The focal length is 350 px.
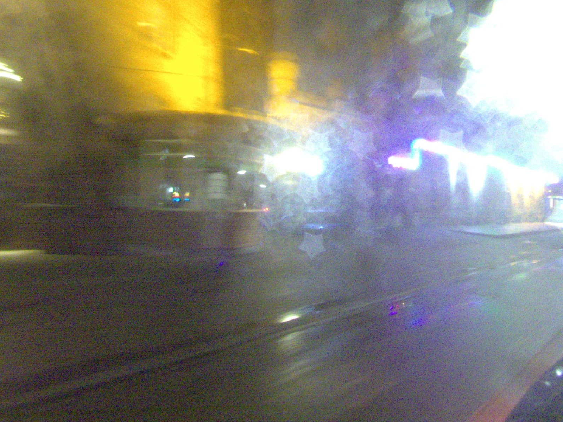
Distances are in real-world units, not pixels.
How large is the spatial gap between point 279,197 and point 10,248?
9.42 m

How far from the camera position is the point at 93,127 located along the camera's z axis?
824cm

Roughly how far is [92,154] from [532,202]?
41.2 m

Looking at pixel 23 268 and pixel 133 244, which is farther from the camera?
pixel 133 244

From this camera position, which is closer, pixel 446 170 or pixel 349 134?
pixel 349 134

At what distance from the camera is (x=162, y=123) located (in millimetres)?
7665

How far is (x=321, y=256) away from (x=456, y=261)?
409 centimetres

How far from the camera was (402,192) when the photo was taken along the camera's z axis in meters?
21.5

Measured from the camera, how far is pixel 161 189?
10.4 m

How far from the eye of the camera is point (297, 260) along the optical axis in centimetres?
884

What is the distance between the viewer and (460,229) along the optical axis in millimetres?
18991

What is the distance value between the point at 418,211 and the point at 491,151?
1129 centimetres

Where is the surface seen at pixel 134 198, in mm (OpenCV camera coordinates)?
(-3829, -299, 8919)

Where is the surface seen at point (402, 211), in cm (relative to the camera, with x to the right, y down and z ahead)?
(726, 0, 2145)

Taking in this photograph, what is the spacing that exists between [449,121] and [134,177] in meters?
20.1

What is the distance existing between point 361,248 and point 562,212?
44.1 m

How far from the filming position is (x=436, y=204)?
2160 cm

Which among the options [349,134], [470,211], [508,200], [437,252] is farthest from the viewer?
[508,200]

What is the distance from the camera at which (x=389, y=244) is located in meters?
12.6

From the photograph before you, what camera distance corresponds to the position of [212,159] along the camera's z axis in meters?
8.67

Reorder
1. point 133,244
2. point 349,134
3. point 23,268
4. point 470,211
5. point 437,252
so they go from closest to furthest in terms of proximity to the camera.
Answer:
1. point 23,268
2. point 133,244
3. point 437,252
4. point 349,134
5. point 470,211

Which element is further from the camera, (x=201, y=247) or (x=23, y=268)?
(x=201, y=247)

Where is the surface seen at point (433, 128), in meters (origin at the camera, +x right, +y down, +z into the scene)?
(9.08, -4.74, 21.27)
